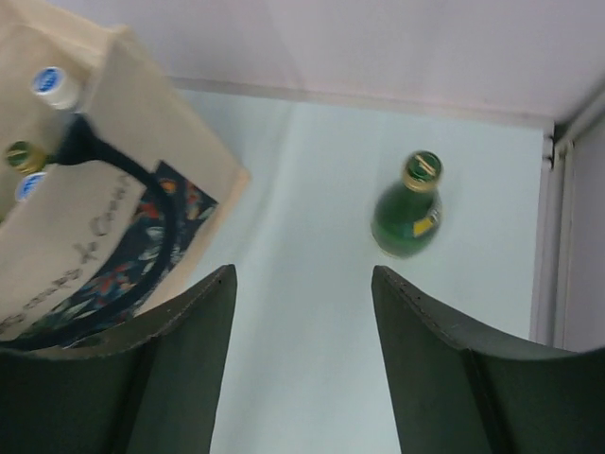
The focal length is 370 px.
Ignoring sideways offset, the green bottle at x=406, y=219 is ahead of the fingertips along the gripper's pointing direction by 13 centimeters.
The bag at x=108, y=238 is located 22 centimeters from the end effector's fingertips.
The green bottle at x=406, y=219 lies to the gripper's right.
